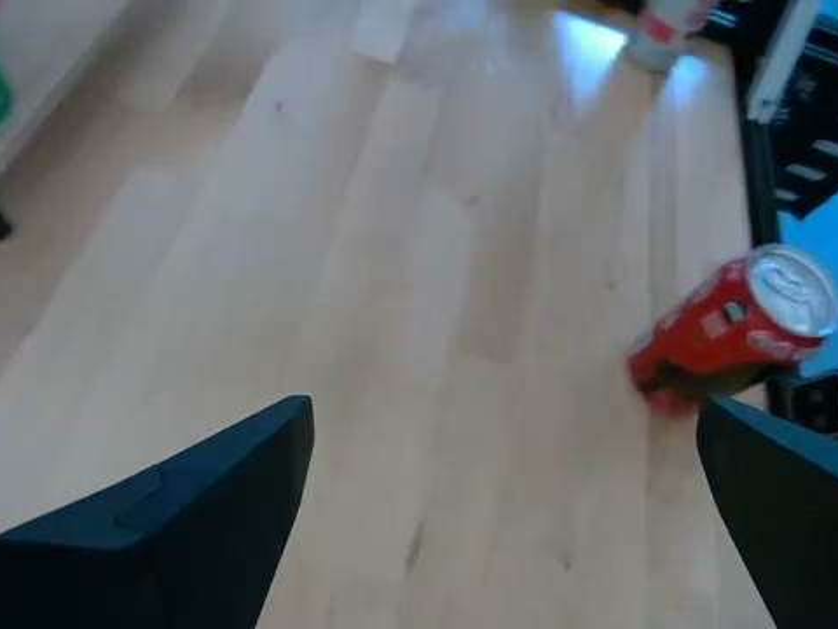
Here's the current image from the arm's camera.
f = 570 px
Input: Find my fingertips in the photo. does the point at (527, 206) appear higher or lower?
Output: Higher
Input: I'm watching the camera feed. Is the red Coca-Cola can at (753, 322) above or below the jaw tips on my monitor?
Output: Above
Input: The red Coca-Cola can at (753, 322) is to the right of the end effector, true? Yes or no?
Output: Yes
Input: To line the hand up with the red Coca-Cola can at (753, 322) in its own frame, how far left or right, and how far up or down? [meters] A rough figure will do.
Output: Right by 0.14 m; down by 0.04 m
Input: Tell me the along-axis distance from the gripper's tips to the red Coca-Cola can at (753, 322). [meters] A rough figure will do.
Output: 0.17 m
